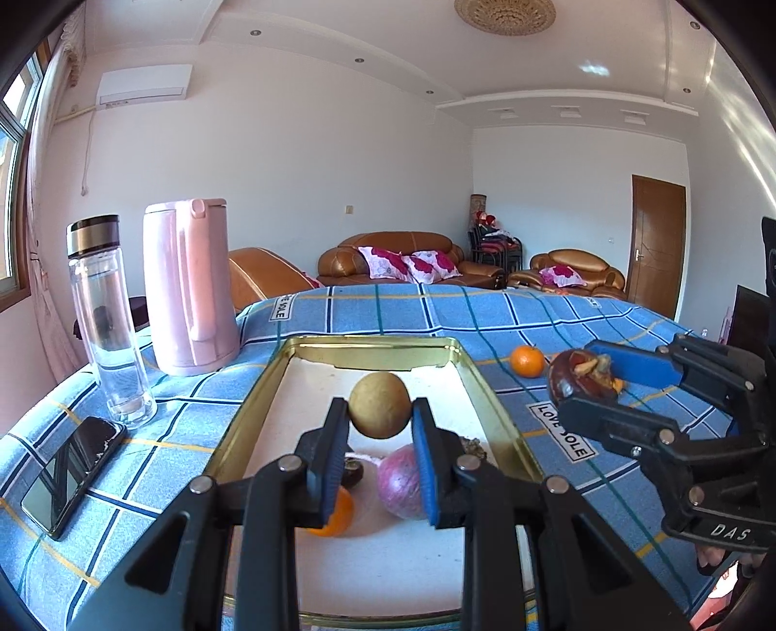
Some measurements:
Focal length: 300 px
Sliding the pink kettle over to the round brown fruit @ (380, 405) would move it in the image in this vertical direction: down.
Against the pink kettle, in depth from the camera, the small dark fruit @ (352, 473) is closer.
Horizontal move in the image needed to bring the pink kettle to the small dark fruit @ (352, 473): right.
Toward the pink kettle, the small dark fruit @ (352, 473) must move in the image in this vertical direction: up.
